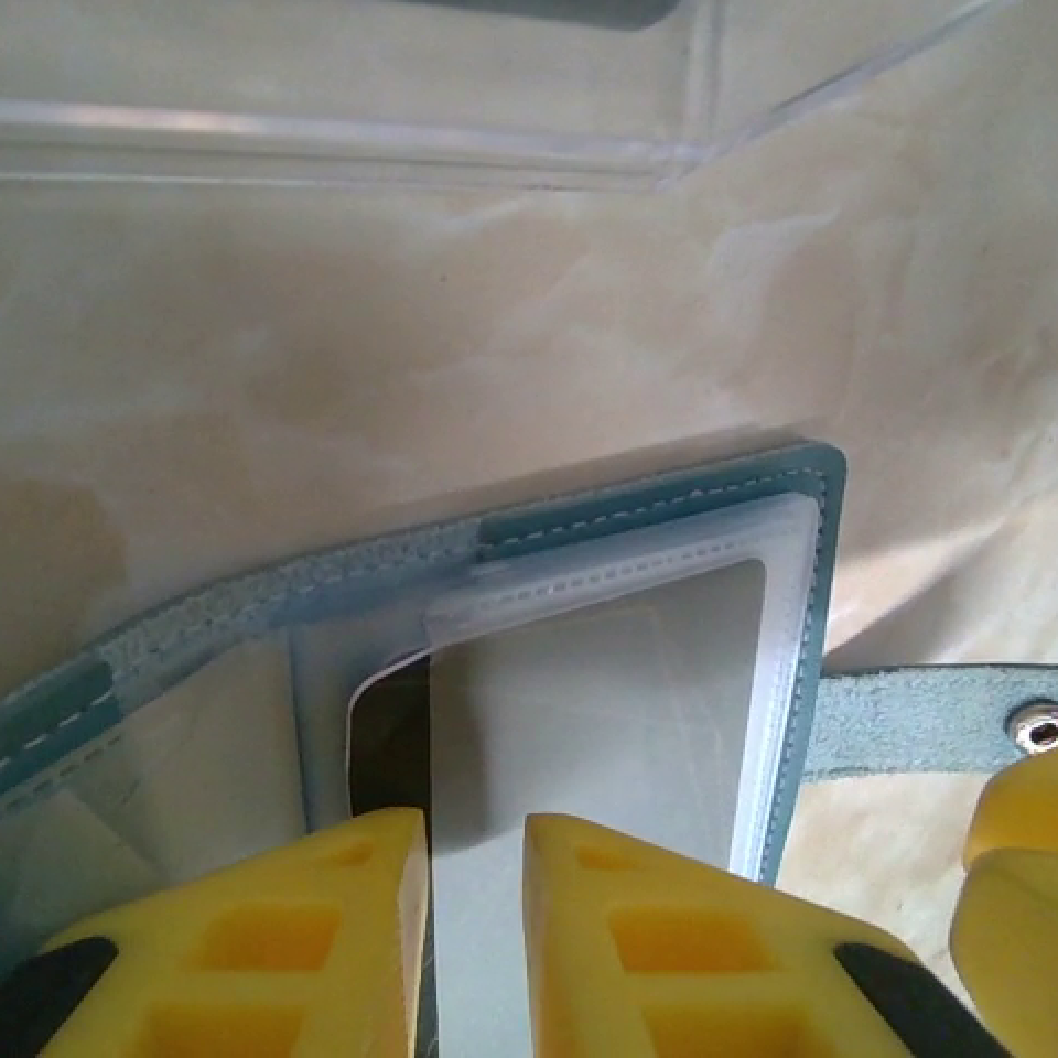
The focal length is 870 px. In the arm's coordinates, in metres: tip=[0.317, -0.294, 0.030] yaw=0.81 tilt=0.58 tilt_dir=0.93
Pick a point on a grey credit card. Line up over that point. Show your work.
Grey credit card: pixel (627, 706)
Where the gripper would land: (445, 818)
Gap right in the image ≈ 0.028 m
Gap up in the image ≈ 0.006 m
Image right, in the arm's axes = (cos(yaw), sin(yaw)) = (cos(0.81), sin(0.81)) = (0.689, 0.724)
Image up, in the arm's axes = (-sin(yaw), cos(yaw)) = (-0.724, 0.689)
Move = gap right · image right + gap up · image up = 0.028 · (0.689, 0.724) + 0.006 · (-0.724, 0.689) = (0.015, 0.024) m
Goal = tip + move = (0.317, -0.294) + (0.015, 0.024) = (0.332, -0.270) m
Distance to move = √(0.015² + 0.024²) = 0.028 m
Lined up before the move (within 0.02 m)? 0.028 ≥ 0.02, so no
